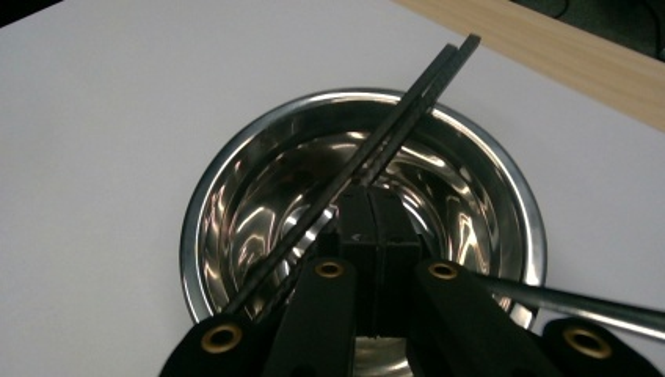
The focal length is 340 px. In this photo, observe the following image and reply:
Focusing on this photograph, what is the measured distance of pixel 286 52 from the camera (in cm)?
26.4

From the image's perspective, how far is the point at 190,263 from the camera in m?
0.128

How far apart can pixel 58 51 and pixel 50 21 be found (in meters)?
0.050

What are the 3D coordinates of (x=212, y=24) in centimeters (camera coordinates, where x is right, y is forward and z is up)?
(-10.2, 29.0, 14.0)

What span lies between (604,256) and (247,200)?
18.0 centimetres

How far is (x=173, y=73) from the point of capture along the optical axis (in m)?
0.261

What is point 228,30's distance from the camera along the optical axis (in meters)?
0.284

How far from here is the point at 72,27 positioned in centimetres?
30.2

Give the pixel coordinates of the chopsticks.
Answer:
(369, 148)

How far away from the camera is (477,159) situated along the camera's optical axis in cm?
14.9

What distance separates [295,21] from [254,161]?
17.7 cm

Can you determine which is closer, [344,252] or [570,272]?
[344,252]

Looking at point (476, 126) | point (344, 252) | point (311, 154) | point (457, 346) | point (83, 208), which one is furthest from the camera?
point (83, 208)

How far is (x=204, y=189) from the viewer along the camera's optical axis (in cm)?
14.5

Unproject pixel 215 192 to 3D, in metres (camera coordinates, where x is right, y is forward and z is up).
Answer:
(-0.050, 0.147, -0.002)

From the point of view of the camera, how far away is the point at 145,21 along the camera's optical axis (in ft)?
0.982

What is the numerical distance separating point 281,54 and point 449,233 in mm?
188

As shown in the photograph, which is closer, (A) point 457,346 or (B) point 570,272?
(A) point 457,346
